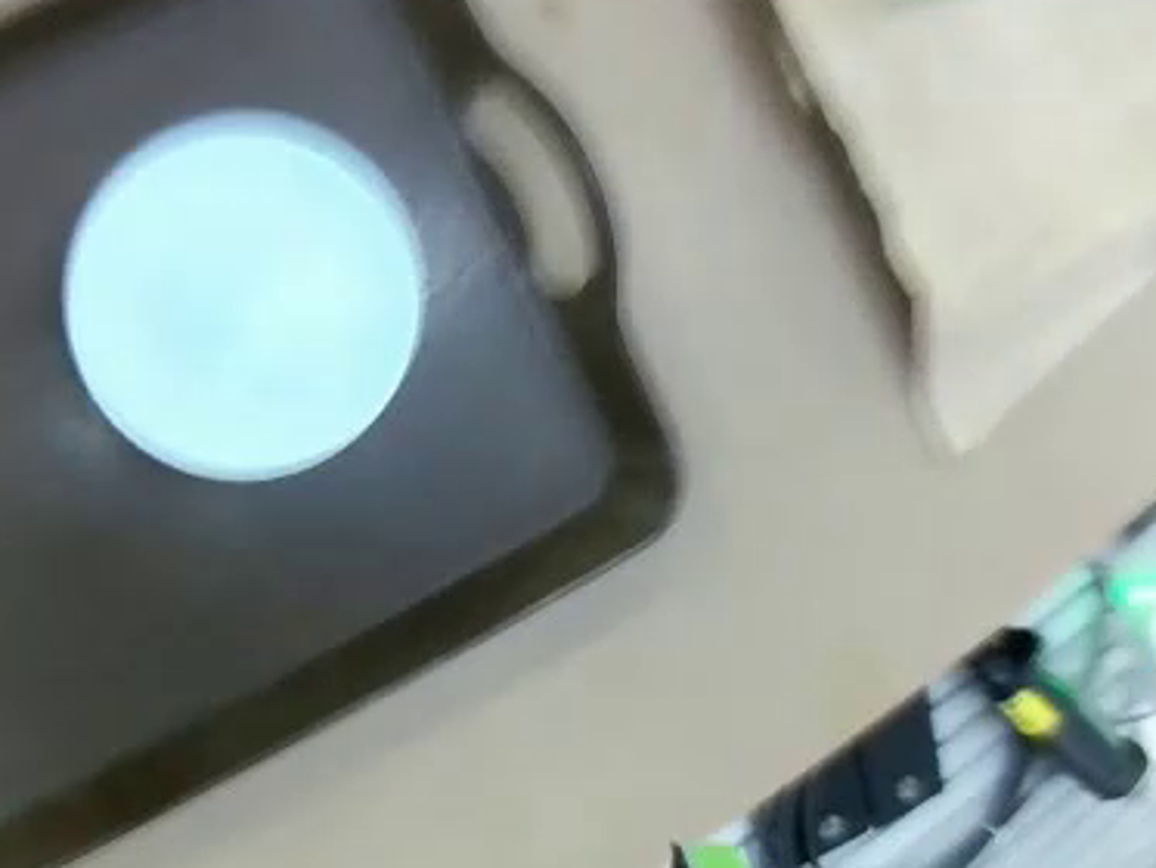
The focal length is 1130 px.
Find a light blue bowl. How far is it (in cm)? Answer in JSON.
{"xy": [246, 252], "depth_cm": 34.9}
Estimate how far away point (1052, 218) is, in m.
0.479
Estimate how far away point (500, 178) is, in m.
0.421
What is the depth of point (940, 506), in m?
0.505
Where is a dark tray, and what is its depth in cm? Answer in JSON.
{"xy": [66, 630], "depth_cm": 40.3}
